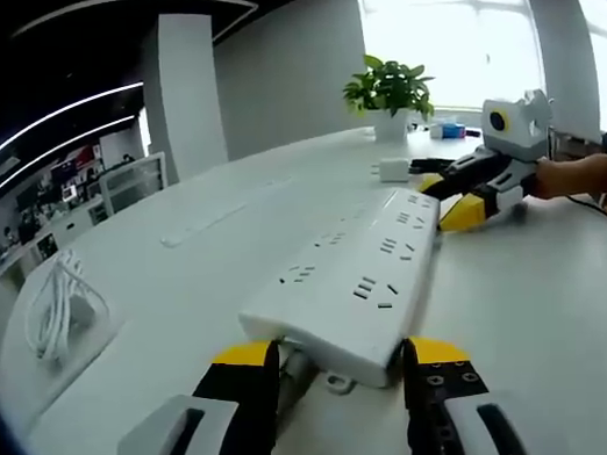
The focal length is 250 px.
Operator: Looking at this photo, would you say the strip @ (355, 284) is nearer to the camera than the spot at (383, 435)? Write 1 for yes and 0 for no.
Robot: 0
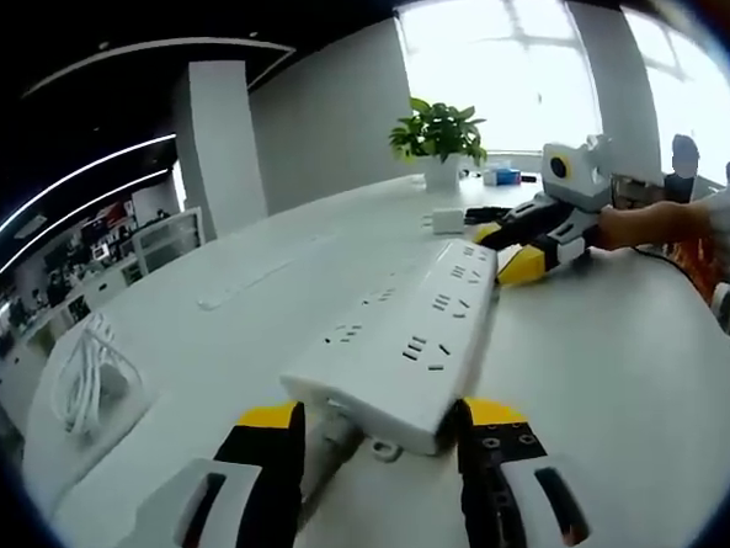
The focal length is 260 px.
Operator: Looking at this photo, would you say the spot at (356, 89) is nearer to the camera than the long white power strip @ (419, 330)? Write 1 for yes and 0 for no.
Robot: 0
